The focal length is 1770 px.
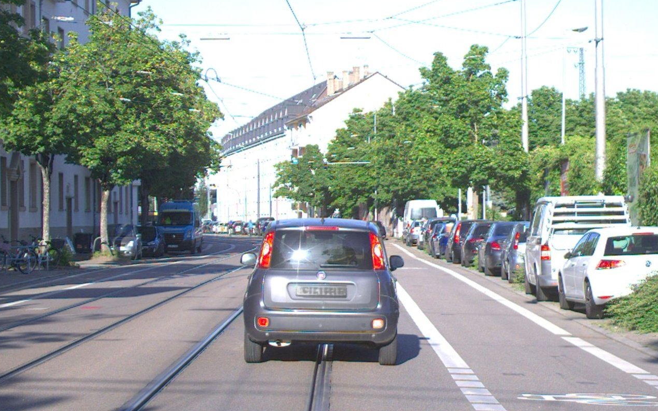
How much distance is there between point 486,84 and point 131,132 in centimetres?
1429

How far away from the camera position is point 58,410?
45.8 ft

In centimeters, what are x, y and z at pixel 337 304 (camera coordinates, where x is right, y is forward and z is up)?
(8, 1746, -97)

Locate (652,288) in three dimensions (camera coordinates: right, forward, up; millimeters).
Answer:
(4746, 25879, -1206)

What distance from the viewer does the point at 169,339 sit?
2180cm

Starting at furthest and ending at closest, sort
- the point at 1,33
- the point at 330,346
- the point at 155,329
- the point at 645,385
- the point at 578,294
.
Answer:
the point at 1,33, the point at 578,294, the point at 155,329, the point at 330,346, the point at 645,385

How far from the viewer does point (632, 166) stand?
156 ft

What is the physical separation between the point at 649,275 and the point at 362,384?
12649 millimetres

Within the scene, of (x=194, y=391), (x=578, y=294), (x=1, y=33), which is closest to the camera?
(x=194, y=391)

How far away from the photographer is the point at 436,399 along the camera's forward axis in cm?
1509

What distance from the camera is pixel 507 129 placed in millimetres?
66552

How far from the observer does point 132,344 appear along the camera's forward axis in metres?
20.9

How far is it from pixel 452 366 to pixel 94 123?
1541 inches

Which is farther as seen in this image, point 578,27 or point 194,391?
point 578,27

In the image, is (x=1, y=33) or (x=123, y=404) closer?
(x=123, y=404)

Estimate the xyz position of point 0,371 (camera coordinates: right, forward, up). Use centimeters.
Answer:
(-329, 1776, -165)

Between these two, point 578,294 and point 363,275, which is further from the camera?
point 578,294

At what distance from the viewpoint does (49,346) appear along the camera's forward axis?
2093cm

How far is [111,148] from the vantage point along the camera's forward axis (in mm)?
69465

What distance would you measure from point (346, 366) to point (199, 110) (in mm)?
53189

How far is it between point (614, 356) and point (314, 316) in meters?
4.73

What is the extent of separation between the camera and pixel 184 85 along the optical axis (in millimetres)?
70063

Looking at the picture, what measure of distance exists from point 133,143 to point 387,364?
5309cm
